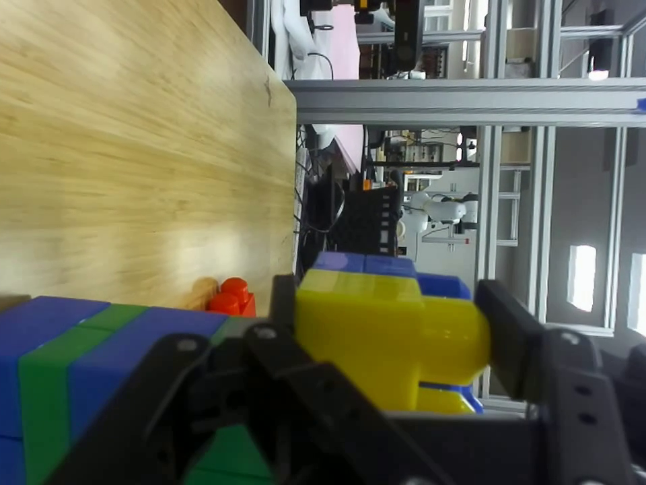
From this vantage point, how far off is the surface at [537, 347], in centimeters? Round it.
13 cm

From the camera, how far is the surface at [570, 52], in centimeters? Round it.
260 cm

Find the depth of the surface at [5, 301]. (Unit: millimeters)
204 mm

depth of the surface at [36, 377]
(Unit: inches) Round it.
6 in

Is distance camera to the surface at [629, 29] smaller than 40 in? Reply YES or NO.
NO

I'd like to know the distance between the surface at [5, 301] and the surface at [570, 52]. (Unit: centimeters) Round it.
295 cm

